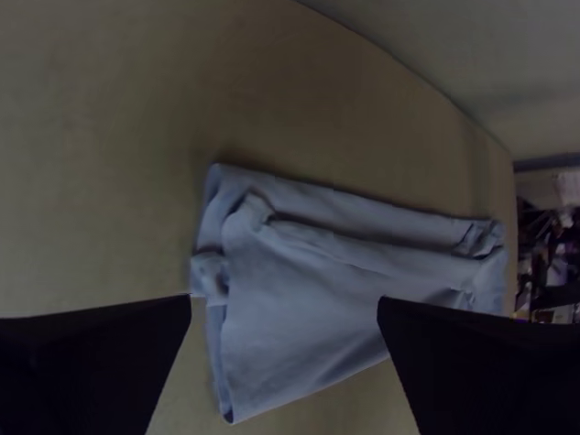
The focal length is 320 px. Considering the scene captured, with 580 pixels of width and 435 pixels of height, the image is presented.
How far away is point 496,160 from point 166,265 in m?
0.817

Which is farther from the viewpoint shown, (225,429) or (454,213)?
(454,213)

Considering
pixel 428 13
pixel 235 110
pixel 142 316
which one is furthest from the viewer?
pixel 428 13

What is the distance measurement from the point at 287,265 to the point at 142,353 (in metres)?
0.201

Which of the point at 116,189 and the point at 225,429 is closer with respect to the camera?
the point at 116,189

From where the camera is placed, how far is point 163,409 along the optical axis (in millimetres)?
192

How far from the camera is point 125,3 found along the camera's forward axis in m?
0.190

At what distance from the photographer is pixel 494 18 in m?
0.293

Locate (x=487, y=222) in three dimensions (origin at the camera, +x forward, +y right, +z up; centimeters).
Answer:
(58.2, 42.2, -0.8)

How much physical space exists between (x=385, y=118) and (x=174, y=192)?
0.295 meters

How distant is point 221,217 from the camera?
0.234m

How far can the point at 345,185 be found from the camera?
33.0 centimetres

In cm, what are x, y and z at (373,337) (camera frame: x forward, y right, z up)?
(33.6, 9.6, -13.7)

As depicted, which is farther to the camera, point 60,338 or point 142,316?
point 142,316

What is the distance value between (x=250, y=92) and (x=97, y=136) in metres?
0.137

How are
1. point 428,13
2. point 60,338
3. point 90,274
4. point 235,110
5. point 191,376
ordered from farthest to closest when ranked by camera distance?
point 428,13
point 235,110
point 191,376
point 90,274
point 60,338

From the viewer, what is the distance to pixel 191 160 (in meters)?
0.226

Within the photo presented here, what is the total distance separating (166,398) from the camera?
0.195 metres

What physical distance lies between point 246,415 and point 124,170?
0.220m

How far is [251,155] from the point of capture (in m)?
0.260

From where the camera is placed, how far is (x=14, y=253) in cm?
14.4

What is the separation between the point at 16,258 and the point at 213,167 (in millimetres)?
160

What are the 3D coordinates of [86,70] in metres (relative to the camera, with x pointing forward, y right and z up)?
(0.176, -0.146, 0.107)
